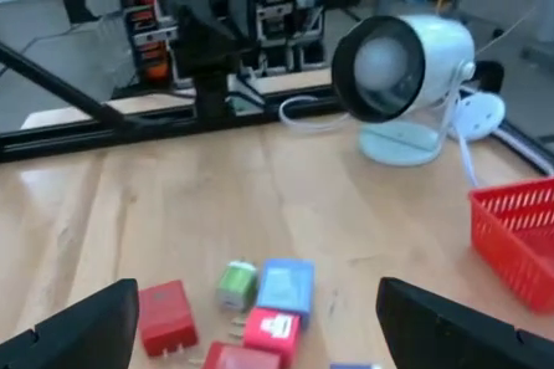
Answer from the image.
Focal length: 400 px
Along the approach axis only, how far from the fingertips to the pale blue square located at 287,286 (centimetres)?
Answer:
Close to 20.5 centimetres.
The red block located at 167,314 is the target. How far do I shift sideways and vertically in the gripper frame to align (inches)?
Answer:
To center the red block located at 167,314 on the tool axis, the gripper moves 2.1 inches to the left and 5.2 inches down.
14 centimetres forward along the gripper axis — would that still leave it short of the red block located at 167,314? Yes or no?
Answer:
yes
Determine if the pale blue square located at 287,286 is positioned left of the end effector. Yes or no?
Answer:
no
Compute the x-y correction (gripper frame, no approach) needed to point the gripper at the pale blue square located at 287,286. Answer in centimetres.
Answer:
It's 4.8 centimetres to the right and 11.4 centimetres down.
